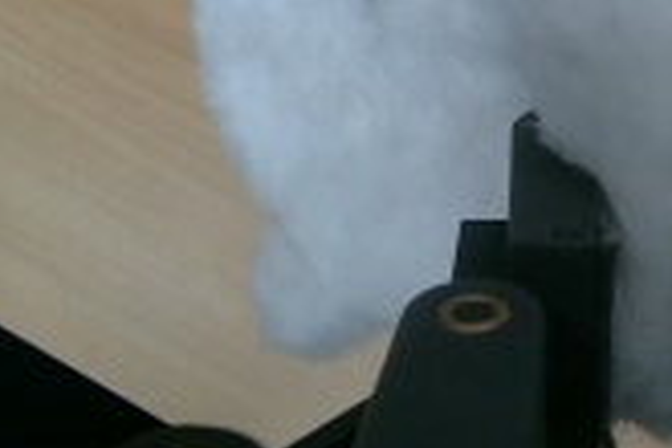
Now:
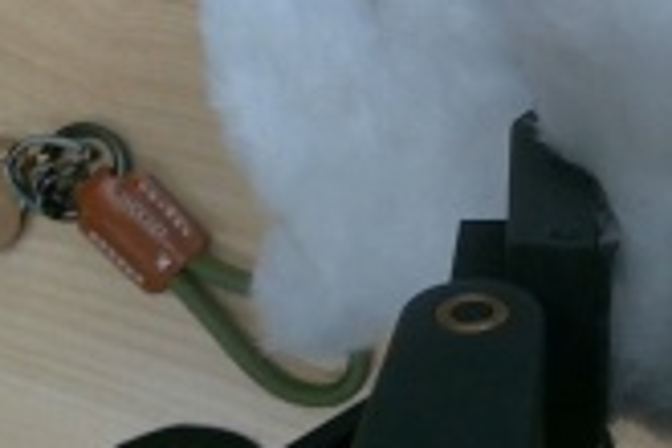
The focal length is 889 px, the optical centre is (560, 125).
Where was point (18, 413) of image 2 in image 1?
out of view
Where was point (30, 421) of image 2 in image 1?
out of view
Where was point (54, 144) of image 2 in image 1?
out of view
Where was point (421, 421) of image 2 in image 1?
on the gripper
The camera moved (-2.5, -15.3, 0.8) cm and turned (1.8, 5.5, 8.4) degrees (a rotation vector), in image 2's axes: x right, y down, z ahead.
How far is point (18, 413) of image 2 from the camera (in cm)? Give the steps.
Match in image 1: out of view, so can't triangulate
Depth by eye ≈ 27.4 cm
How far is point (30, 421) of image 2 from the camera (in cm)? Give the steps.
Match in image 1: out of view, so can't triangulate
Depth by eye ≈ 27.4 cm
